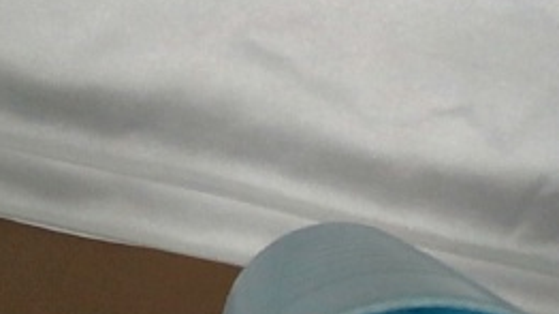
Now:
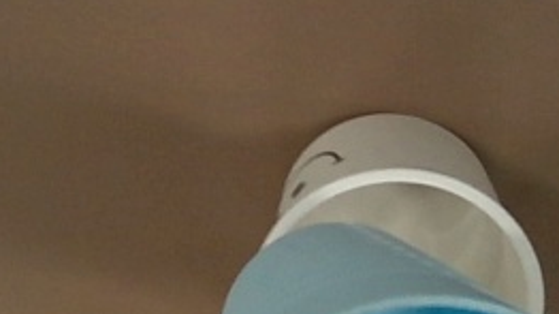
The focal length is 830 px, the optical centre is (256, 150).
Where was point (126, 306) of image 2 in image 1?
out of view
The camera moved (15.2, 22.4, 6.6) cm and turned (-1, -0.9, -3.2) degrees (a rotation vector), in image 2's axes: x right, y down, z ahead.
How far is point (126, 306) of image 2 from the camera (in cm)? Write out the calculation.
Same point in image 1: out of view, so can't triangulate
Estimated depth ≈ 37.9 cm
